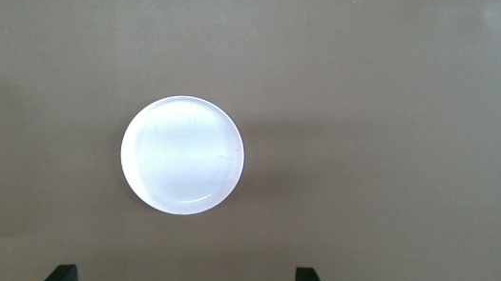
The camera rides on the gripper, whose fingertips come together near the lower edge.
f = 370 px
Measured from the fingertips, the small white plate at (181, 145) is 16 inches away.
